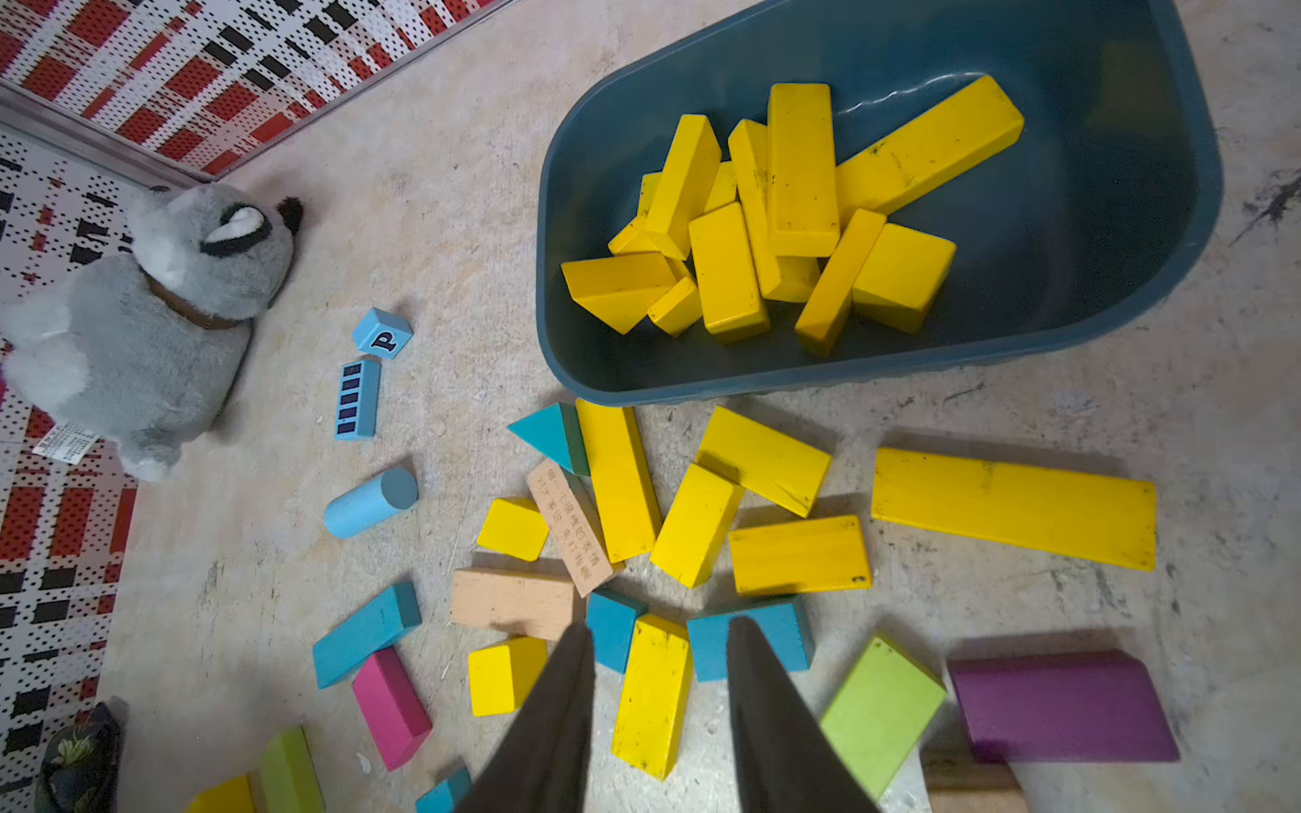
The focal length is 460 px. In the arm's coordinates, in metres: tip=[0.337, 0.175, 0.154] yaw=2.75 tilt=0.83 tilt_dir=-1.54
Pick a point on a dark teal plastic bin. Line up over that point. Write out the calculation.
Dark teal plastic bin: at (1077, 221)
Where the gripper would land: (772, 595)
Gap right in the image ≈ 0.135 m
Gap up in the image ≈ 0.144 m
Image right, in the arm's axes = (cos(yaw), sin(yaw)) = (cos(2.75), sin(2.75)) = (-0.924, 0.382)
Image up, in the arm's axes = (-sin(yaw), cos(yaw)) = (-0.382, -0.924)
Move = gap right × image right + gap up × image up = 0.135 × (-0.924, 0.382) + 0.144 × (-0.382, -0.924) = (-0.180, -0.081) m
Target = tip + move = (0.337, 0.175) + (-0.180, -0.081) = (0.157, 0.094) m
Distance to move = √((-0.180)² + (-0.081)²) = 0.197 m
Lined up already (within 0.02 m)? 0.197 ≥ 0.02, so no
